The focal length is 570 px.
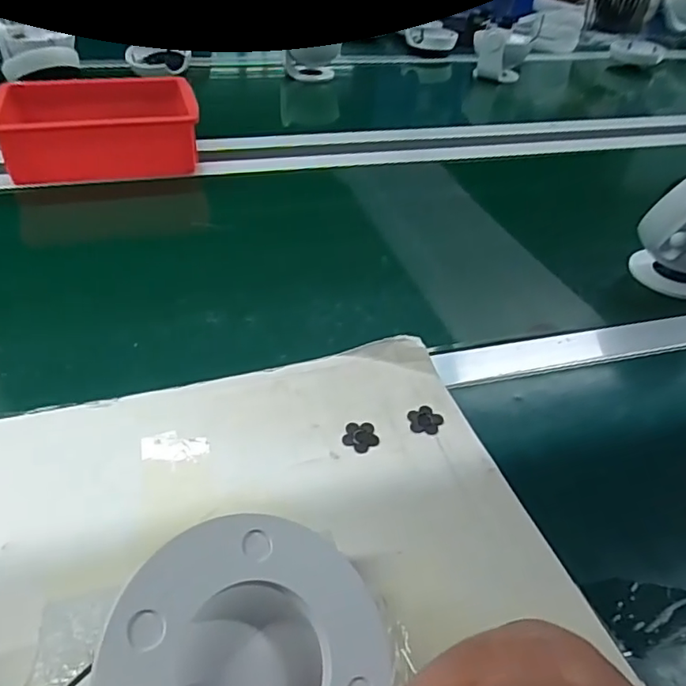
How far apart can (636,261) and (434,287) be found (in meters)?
0.232

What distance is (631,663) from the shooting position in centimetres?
30.9

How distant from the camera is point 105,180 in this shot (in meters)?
0.722

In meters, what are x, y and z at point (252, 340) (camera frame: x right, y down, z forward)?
(-0.079, -0.002, 0.498)

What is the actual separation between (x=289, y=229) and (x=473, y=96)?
706 mm

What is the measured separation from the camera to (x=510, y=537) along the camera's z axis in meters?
0.367

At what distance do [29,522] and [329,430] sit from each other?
201 mm

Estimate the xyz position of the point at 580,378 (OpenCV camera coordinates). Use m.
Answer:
(0.201, 0.030, 0.485)

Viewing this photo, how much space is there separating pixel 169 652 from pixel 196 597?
0.017m

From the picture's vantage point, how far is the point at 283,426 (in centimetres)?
42.2

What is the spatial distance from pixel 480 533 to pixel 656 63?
1.359m

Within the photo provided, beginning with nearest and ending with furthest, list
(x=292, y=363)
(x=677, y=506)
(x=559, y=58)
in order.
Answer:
1. (x=677, y=506)
2. (x=292, y=363)
3. (x=559, y=58)

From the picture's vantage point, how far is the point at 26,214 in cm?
74.8

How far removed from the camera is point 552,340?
0.519m

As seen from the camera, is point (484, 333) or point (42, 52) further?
point (42, 52)

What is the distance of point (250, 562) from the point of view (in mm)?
194

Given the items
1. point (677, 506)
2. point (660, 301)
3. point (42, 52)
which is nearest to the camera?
point (677, 506)

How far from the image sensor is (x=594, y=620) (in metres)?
0.323

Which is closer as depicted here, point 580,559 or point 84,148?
point 580,559

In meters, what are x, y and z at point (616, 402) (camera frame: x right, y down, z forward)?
(0.225, 0.049, 0.469)

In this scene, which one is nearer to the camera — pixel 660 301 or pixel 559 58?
pixel 660 301

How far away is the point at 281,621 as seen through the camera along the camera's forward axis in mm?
202

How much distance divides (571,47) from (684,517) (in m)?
1.383
